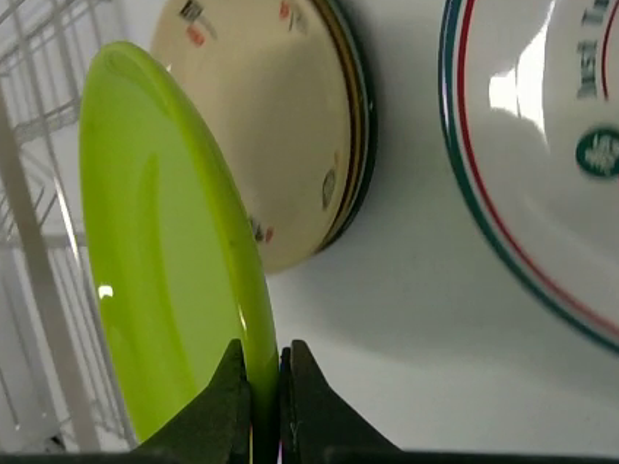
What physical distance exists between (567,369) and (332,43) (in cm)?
15.9

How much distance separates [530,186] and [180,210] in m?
0.122

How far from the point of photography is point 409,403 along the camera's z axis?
11.40 inches

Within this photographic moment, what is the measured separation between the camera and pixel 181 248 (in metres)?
0.207

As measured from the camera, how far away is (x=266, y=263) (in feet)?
0.994

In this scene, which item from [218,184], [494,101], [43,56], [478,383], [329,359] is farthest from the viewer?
[43,56]

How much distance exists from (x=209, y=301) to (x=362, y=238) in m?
0.107

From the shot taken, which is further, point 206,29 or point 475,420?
point 206,29

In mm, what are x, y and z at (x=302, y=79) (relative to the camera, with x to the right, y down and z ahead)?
(-4, -68, 265)

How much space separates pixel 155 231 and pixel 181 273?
0.068 ft

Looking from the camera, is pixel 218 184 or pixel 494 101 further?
pixel 494 101

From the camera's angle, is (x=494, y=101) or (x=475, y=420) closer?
(x=494, y=101)

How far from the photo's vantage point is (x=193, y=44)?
310 millimetres

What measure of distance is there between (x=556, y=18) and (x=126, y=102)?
14.6cm

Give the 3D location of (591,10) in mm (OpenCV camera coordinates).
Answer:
(88, -69, 189)

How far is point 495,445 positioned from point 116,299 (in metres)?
0.181

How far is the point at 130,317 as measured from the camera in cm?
24.0

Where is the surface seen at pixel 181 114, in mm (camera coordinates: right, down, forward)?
(-31, -27, 136)

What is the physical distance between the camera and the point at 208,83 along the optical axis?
31.3 centimetres

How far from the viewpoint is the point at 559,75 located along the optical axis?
198 mm

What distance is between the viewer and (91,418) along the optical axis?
0.342 metres

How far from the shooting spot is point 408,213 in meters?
0.263

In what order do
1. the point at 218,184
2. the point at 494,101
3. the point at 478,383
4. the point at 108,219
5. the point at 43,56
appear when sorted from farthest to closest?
1. the point at 43,56
2. the point at 478,383
3. the point at 108,219
4. the point at 494,101
5. the point at 218,184
